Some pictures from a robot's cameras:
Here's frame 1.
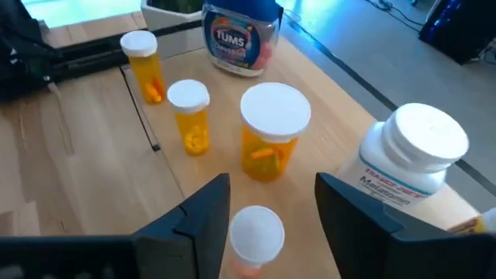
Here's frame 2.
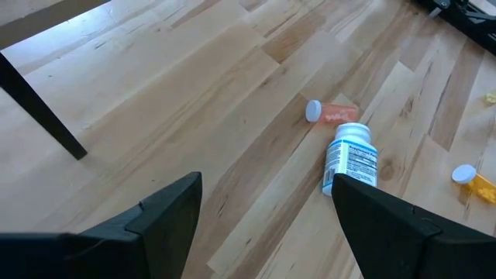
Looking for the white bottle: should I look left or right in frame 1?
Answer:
right
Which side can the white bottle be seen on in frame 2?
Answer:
right
